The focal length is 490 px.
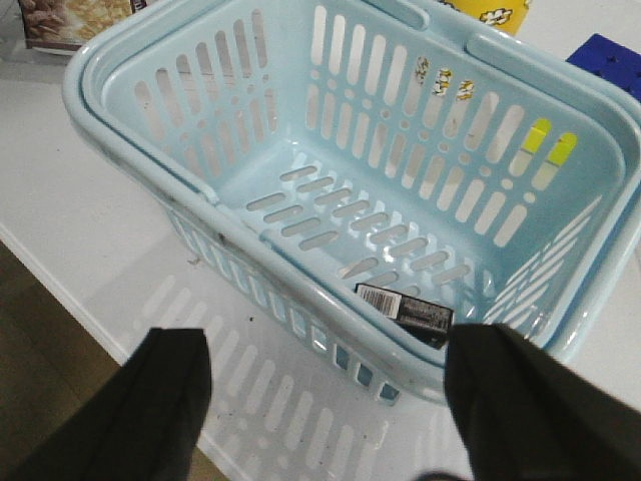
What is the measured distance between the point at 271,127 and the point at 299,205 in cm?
8.2

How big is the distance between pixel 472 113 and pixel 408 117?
57mm

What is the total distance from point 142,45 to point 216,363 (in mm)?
235

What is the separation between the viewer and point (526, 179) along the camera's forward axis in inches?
14.34

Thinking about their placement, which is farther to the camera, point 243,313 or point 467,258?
point 467,258

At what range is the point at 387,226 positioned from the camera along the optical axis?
17.99 inches

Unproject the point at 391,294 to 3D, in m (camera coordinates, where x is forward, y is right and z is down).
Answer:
(0.355, 0.053, 0.047)

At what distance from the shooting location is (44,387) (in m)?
1.144

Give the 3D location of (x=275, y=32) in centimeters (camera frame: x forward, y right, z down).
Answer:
(40.5, -3.4, -16.0)

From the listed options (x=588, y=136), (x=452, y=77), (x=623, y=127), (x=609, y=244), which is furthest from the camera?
(x=452, y=77)

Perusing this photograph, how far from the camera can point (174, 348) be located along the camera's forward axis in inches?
3.99

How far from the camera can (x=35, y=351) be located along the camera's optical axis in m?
1.190

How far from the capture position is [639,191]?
0.861ft

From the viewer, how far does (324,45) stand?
41.0 centimetres

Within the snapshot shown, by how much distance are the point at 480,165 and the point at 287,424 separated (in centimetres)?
24.4

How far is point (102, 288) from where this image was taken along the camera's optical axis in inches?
16.44

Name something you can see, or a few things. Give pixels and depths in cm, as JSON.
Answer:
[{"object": "tissue", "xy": [406, 314], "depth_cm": 34.8}]

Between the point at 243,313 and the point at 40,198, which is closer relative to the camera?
the point at 243,313
